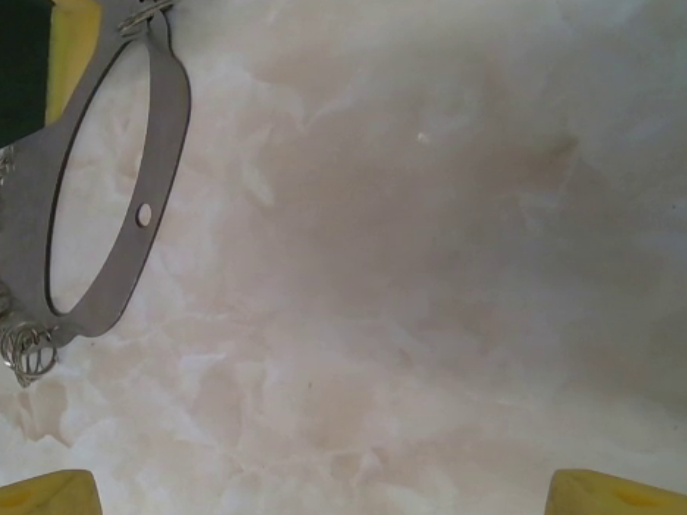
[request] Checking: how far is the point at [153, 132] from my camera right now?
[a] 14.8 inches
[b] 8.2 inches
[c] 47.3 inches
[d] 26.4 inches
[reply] [b]
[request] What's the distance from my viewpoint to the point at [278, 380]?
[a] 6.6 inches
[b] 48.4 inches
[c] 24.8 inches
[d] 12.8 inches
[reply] [a]
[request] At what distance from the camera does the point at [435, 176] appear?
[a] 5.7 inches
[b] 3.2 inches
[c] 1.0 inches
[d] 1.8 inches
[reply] [a]
